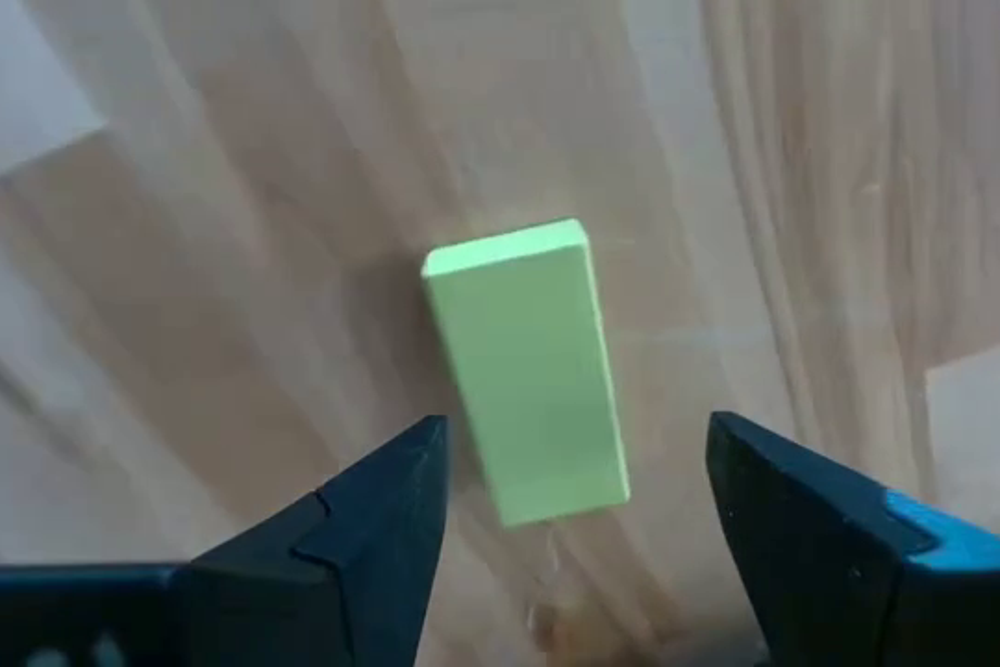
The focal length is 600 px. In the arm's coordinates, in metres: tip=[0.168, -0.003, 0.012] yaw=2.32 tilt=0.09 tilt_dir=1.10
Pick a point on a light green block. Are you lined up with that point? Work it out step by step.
Light green block: pixel (510, 280)
Spot straight below the gripper: (575, 392)
Error right in the picture ≈ -0.014 m
Error up in the picture ≈ 0.025 m
Picture right, in the arm's axes = (cos(yaw), sin(yaw)) = (cos(2.32), sin(2.32)) = (-0.681, 0.732)
Picture up, in the arm's axes = (-sin(yaw), cos(yaw)) = (-0.732, -0.681)
Move = error right * picture right + error up * picture up = -0.014 * (-0.681, 0.732) + 0.025 * (-0.732, -0.681) = (-0.009, -0.027) m
Target = tip + move = (0.168, -0.003) + (-0.009, -0.027) = (0.159, -0.030) m
Distance to move = sqrt((-0.009)^2 + (-0.027)^2) = 0.028 m
Lined up (within 0.02 m)? 0.028 >= 0.02, so no
